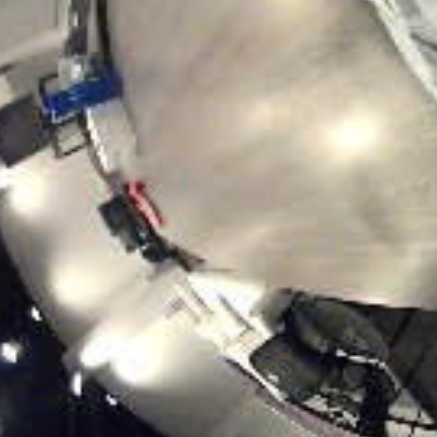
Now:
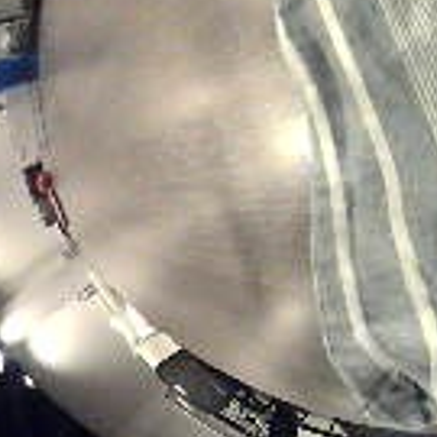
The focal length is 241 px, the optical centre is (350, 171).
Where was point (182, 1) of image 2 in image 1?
out of view
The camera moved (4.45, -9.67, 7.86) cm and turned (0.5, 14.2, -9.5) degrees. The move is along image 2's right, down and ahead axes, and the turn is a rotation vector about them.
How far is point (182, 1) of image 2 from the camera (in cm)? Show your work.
Same point in image 1: out of view, so can't triangulate
Depth: about 8.2 cm
